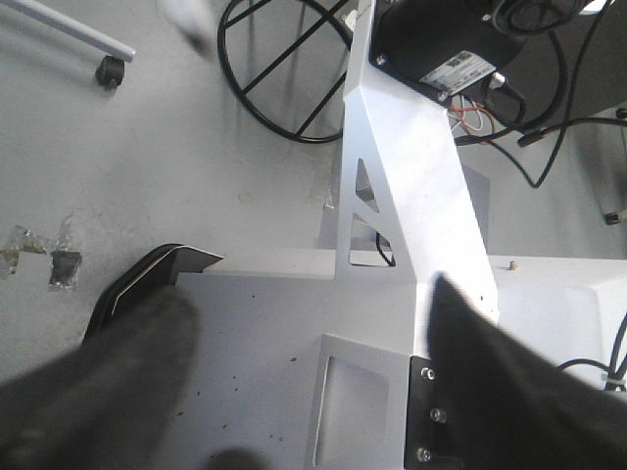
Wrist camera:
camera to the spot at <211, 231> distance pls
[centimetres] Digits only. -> 106.7
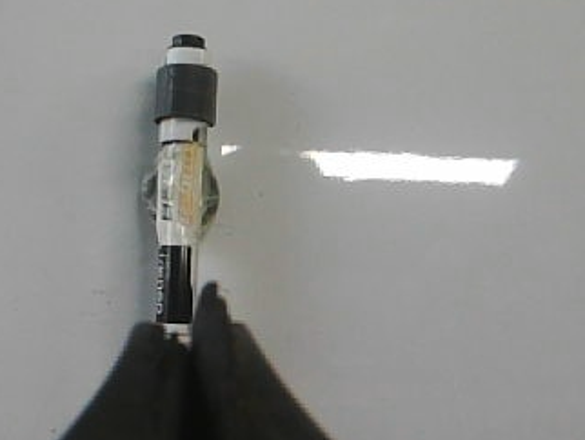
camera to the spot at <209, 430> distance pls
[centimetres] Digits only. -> 10.2
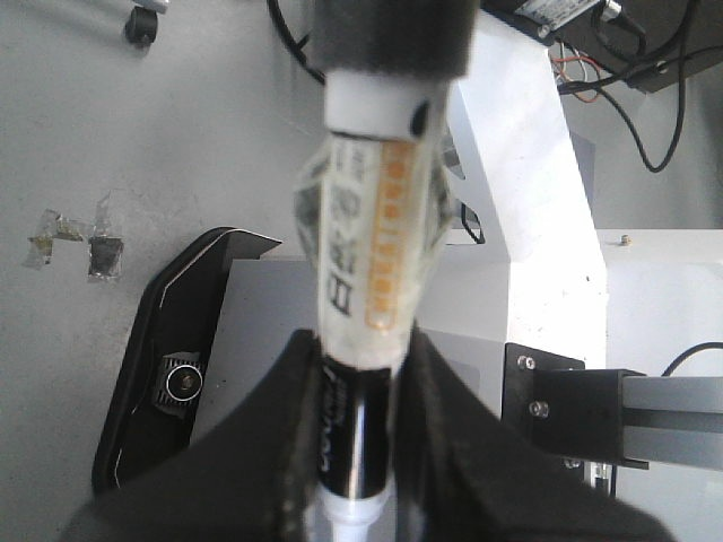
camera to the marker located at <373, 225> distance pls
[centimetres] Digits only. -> 8.3
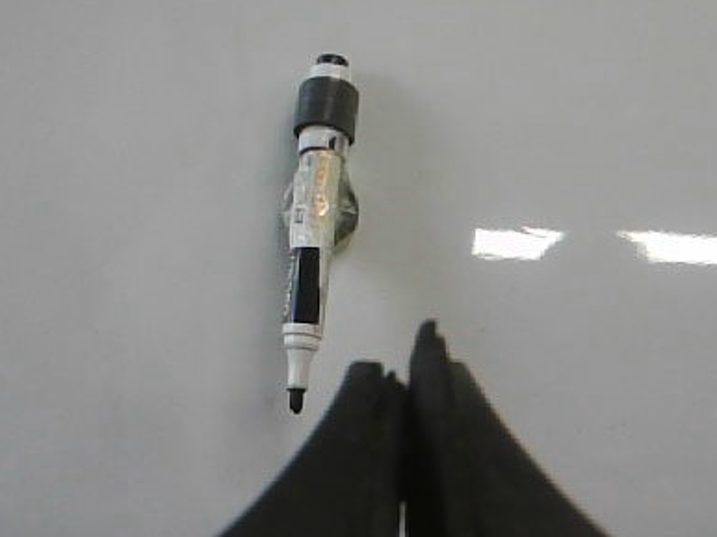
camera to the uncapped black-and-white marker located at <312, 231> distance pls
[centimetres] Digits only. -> 34.2
